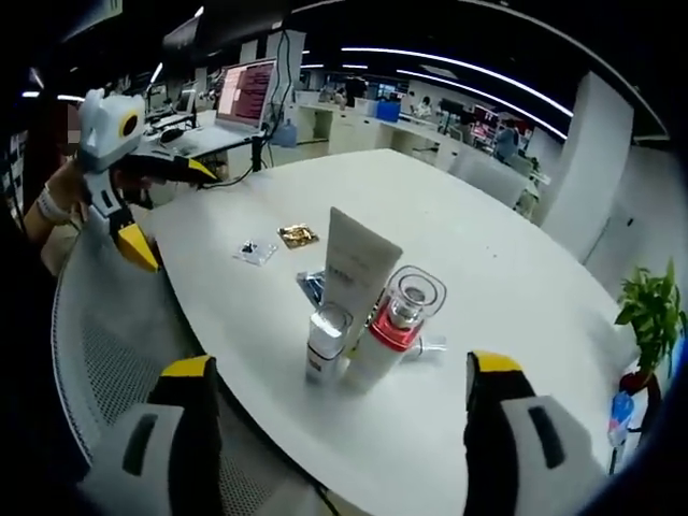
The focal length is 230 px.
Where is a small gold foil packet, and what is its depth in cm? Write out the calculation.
Position in the image: (299, 235)
Endpoints: (283, 239), (313, 231)
Size in pixels = √((313 - 283)² + (239 - 231)²) = 31 px
True size ≈ 6.2 cm
Distance from the camera = focal length · true size / size in pixels = 230 · 6.2 / 31 = 46.0 cm
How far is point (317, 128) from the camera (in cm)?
347.6
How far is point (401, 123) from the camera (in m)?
2.598
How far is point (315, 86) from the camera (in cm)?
433.0
